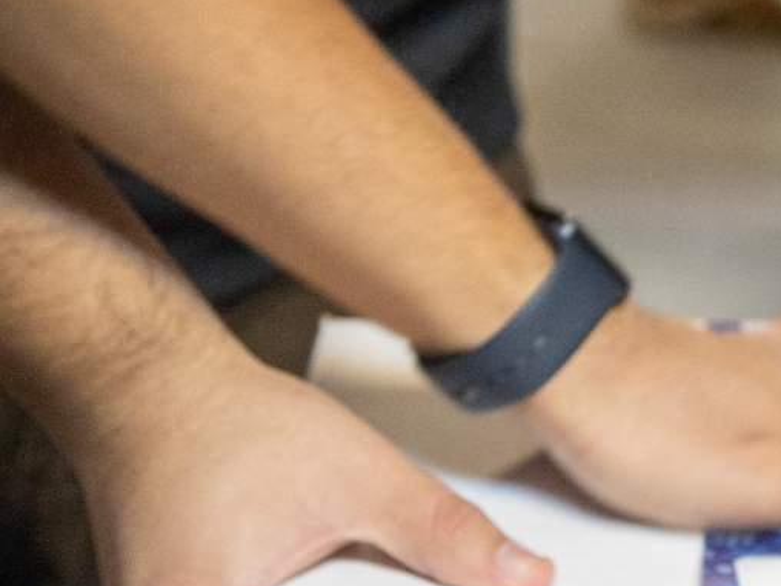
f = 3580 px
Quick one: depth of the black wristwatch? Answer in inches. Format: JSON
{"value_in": 41.1}
